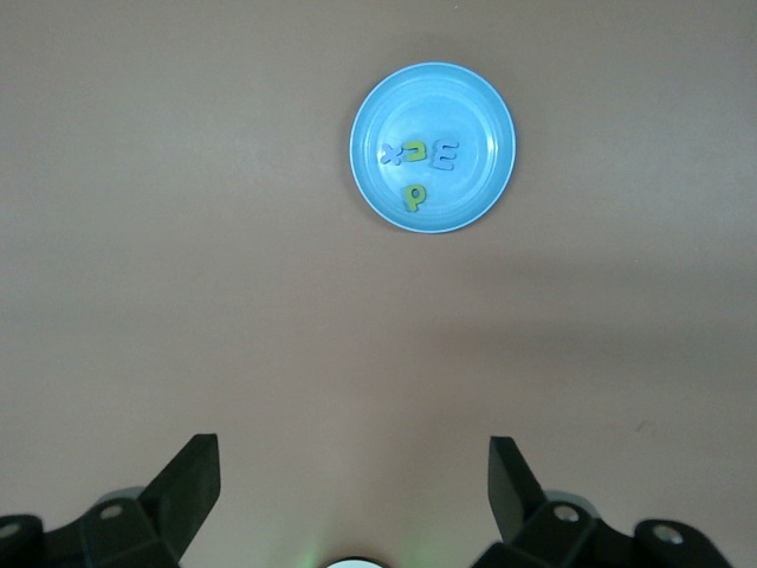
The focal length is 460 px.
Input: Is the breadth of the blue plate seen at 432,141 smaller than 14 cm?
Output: No.
